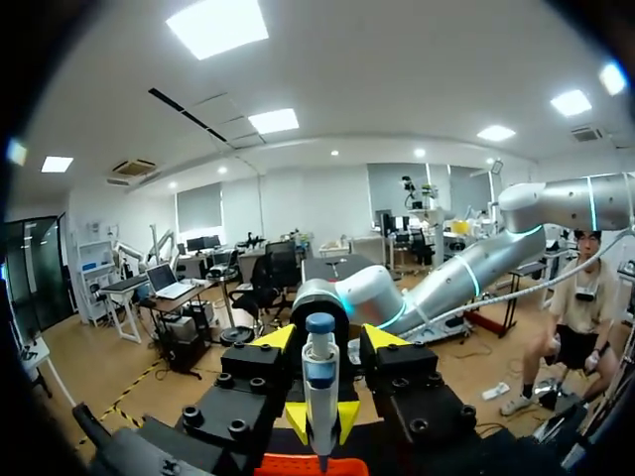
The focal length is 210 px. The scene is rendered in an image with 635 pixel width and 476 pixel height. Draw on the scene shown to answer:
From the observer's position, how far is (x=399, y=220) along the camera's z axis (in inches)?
191.32

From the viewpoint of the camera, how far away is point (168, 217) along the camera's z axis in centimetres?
474.0

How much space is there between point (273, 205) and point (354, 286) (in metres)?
4.69

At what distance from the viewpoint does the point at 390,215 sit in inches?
191.56

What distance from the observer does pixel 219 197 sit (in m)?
4.91

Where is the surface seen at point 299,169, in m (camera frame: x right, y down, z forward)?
(-0.668, -1.838, 4.640)

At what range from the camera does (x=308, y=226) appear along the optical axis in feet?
16.00

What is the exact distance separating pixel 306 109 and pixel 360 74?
0.91m

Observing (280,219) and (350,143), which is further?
(280,219)

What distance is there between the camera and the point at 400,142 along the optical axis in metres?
3.29

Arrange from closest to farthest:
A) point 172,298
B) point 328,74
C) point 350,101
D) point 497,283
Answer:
point 172,298, point 328,74, point 350,101, point 497,283

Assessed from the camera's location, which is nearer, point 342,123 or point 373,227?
point 342,123

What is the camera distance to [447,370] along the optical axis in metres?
1.28

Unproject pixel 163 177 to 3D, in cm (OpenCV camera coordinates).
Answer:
(-323.4, -139.5, 302.3)

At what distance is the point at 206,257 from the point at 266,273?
304.8 centimetres

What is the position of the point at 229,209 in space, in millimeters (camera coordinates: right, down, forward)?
(-2510, -977, 4918)

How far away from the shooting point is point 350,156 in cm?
412.2

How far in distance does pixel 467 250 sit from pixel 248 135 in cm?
323.6

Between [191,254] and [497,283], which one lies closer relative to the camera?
[497,283]

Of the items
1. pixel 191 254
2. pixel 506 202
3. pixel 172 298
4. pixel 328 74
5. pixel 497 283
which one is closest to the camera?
pixel 506 202

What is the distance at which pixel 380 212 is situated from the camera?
4.87m

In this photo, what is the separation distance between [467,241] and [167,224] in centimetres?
751.0

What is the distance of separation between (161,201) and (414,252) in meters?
6.62
